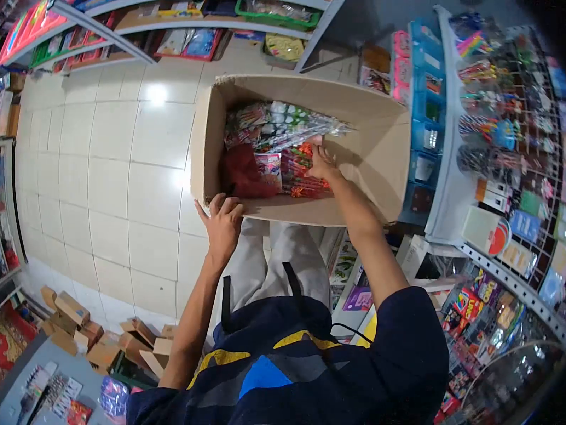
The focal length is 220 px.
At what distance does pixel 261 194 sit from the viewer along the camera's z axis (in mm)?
627

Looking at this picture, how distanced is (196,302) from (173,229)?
100.8cm

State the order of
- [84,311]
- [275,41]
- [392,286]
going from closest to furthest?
[392,286] → [275,41] → [84,311]

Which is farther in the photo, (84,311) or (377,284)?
(84,311)

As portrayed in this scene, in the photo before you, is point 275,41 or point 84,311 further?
point 84,311

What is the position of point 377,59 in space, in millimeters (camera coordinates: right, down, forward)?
(569, -866, 938)

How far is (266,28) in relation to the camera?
1.951 feet

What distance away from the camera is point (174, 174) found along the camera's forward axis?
1.16m

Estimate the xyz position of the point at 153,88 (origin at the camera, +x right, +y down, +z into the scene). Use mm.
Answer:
(-748, -752, 972)

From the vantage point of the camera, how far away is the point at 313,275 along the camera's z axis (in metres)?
0.63

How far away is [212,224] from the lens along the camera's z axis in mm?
447

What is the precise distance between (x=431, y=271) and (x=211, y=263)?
62.4cm

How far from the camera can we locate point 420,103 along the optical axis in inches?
23.07

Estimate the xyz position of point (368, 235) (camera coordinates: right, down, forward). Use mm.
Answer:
(152, 39, 362)

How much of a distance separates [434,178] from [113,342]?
2.53m

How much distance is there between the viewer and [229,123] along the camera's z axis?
2.073 ft

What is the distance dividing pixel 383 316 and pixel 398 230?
0.76 metres

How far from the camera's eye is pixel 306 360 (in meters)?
0.23

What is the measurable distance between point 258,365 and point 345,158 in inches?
29.13

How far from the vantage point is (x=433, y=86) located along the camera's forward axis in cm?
58.5

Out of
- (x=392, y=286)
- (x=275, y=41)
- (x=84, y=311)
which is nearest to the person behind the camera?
(x=392, y=286)

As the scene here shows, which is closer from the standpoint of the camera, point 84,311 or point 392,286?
point 392,286

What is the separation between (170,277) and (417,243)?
1468 millimetres
